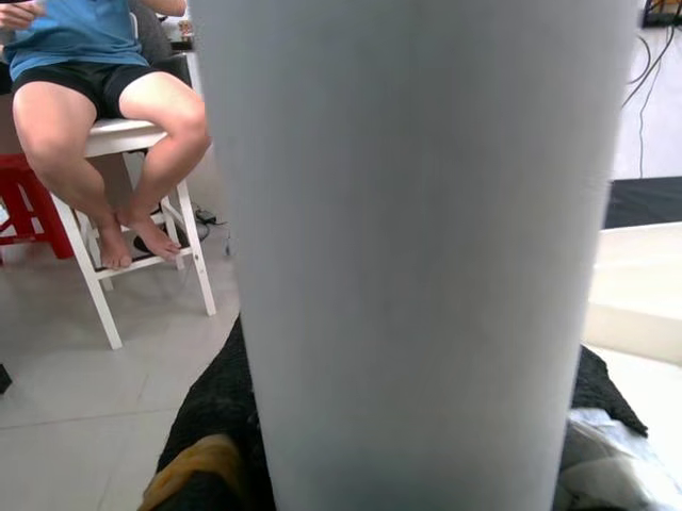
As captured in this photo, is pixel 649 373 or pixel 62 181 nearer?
pixel 649 373

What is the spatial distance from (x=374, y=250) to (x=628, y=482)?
0.168 ft

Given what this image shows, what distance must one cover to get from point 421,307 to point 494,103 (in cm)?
2.2

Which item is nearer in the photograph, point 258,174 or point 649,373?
point 258,174

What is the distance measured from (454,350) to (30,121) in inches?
46.42

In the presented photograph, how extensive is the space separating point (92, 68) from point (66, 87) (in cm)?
11.4

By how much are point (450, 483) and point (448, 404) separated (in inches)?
0.51

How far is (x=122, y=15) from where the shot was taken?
1.113m

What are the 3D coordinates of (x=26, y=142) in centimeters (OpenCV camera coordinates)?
(-69.9, -24.5, 95.9)

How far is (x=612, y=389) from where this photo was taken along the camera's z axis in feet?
0.236

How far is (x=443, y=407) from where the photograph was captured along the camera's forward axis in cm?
5.2

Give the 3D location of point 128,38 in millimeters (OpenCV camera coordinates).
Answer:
(-570, -576, 1159)

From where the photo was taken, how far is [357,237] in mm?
46

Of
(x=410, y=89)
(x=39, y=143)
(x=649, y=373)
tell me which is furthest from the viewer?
(x=39, y=143)

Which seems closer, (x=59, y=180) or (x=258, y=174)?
(x=258, y=174)

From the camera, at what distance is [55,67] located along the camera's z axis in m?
1.033

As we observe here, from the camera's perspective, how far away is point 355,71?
4.1 centimetres

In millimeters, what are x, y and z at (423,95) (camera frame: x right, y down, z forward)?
(8, -15, 41)

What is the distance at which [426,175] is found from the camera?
1.71 inches

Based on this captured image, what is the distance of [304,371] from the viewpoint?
2.12 inches

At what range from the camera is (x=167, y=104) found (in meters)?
1.057

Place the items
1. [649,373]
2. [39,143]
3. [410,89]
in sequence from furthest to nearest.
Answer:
[39,143] → [649,373] → [410,89]
